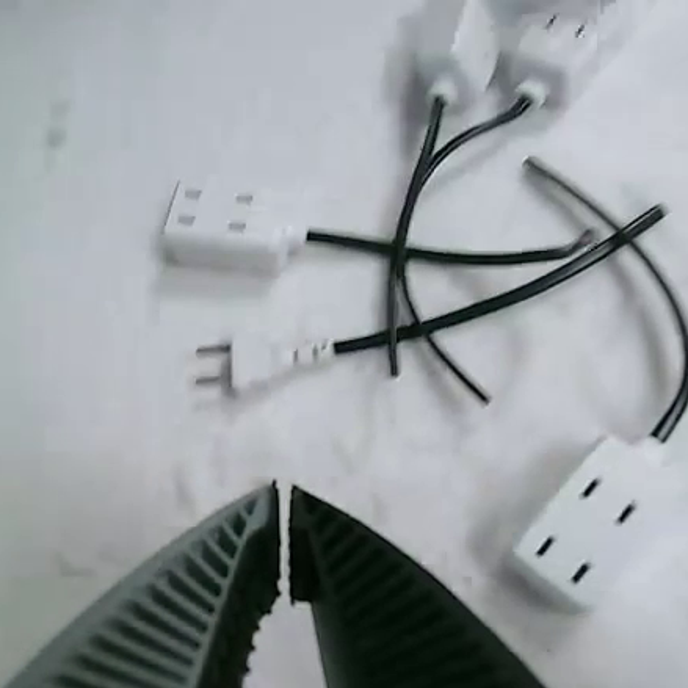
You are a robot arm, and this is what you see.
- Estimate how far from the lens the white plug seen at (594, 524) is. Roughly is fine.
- 21 cm
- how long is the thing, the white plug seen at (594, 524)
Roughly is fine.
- 6 cm
